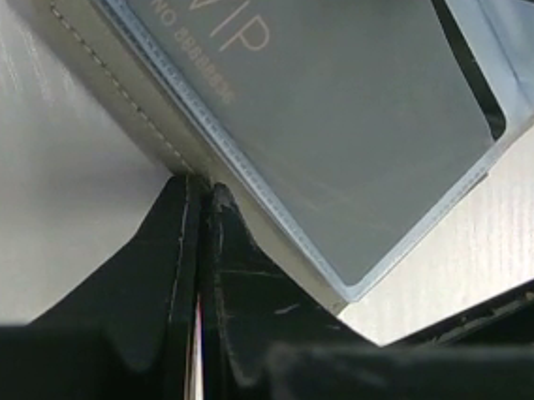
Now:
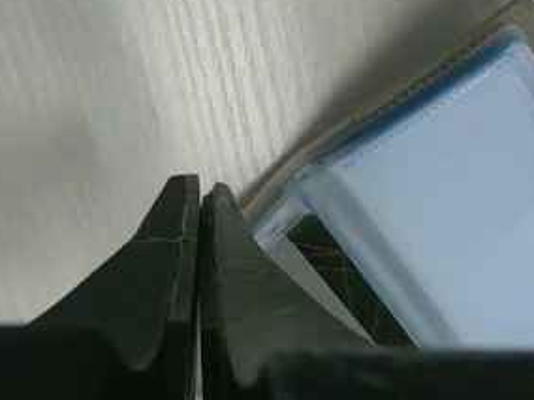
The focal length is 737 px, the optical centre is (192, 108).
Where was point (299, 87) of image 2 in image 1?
out of view
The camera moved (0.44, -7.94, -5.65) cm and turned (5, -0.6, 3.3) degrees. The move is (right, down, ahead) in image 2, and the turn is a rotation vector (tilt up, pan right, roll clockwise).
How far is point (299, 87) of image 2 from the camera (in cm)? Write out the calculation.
In image 1: out of view, so can't triangulate
Depth ≈ 19.4 cm
